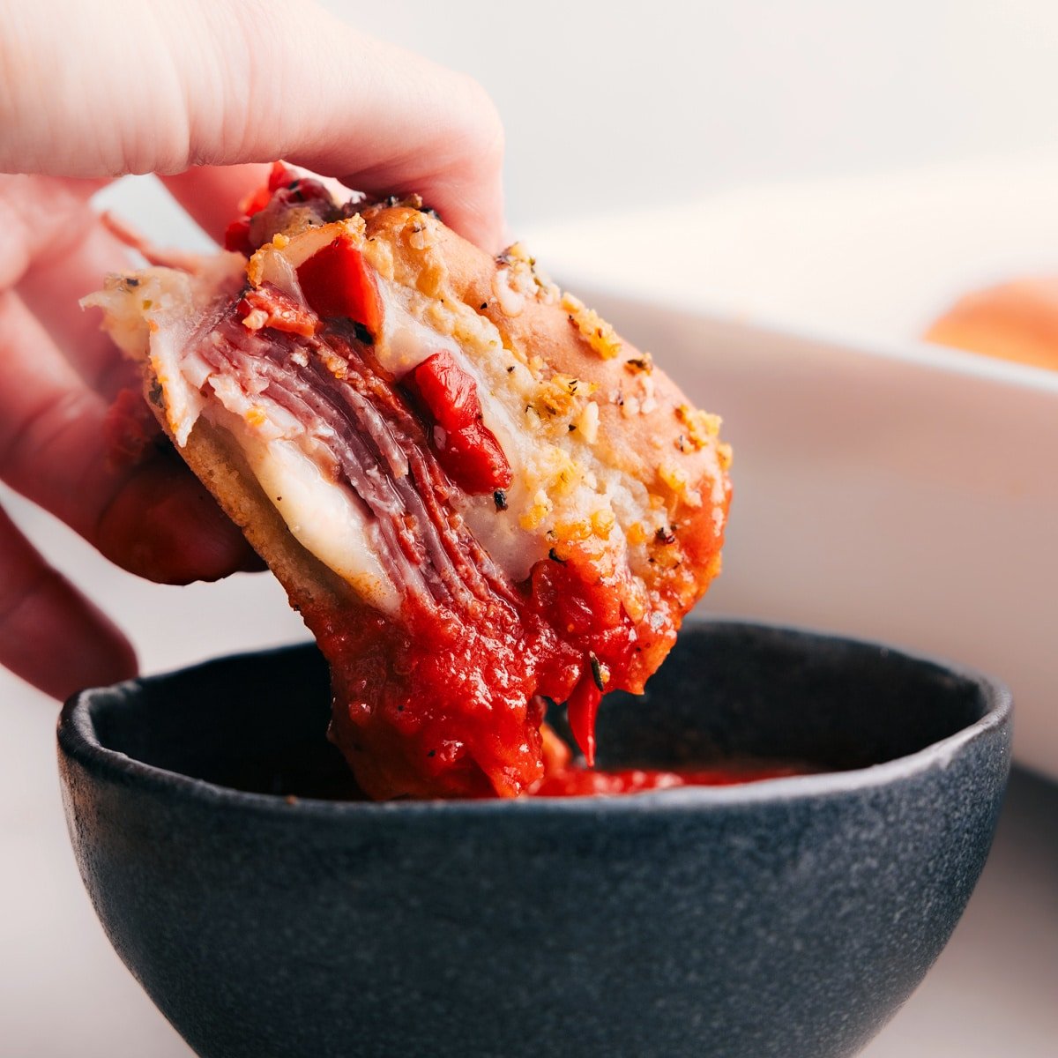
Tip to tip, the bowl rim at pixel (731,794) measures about 9 cm.
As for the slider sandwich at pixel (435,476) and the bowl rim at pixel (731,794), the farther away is the slider sandwich.
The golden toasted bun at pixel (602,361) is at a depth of 24 cm.
